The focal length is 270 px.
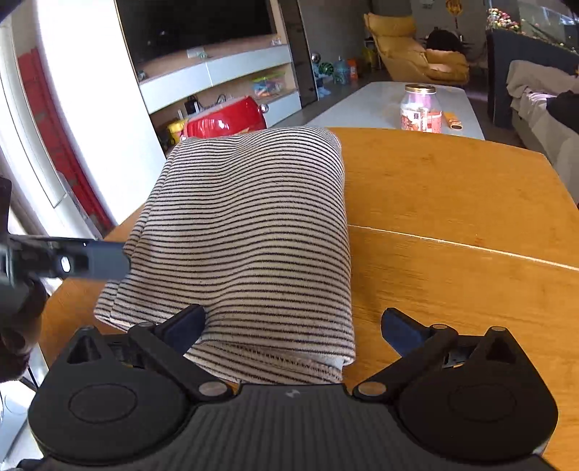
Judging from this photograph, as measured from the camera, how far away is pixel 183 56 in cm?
147.8

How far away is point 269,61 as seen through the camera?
2.04 meters

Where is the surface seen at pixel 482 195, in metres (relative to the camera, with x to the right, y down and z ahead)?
(0.200, -0.053, 0.230)

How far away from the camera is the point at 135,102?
119.5 cm

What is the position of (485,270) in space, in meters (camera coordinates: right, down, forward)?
(0.146, 0.018, 0.166)

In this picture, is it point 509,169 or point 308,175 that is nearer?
point 308,175

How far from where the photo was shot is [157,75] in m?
1.27

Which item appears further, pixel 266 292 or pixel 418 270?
pixel 418 270

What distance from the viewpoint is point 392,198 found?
256mm

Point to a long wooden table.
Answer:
(452, 203)

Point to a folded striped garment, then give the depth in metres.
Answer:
(253, 225), 0.159 metres

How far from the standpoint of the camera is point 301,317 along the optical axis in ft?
0.37

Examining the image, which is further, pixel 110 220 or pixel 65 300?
pixel 110 220

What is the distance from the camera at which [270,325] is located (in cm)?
11.4

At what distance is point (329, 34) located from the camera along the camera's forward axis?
308.6cm

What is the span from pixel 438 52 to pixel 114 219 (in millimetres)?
2830

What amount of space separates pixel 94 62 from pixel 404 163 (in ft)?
5.28

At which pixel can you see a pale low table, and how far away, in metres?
(467,105), 0.857 metres

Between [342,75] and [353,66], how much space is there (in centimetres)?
52.6

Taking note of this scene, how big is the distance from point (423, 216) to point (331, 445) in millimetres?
226

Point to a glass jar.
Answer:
(421, 109)
